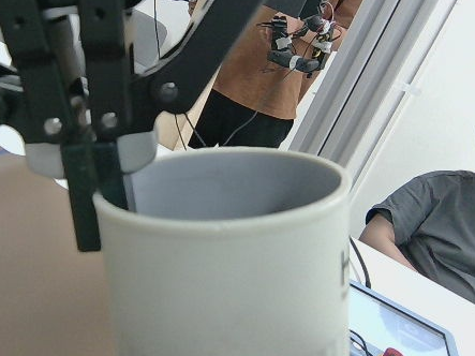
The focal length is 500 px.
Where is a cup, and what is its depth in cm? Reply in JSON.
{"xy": [227, 261], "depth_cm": 11.8}
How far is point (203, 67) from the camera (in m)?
0.134
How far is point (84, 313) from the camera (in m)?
0.492
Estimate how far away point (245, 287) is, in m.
0.119
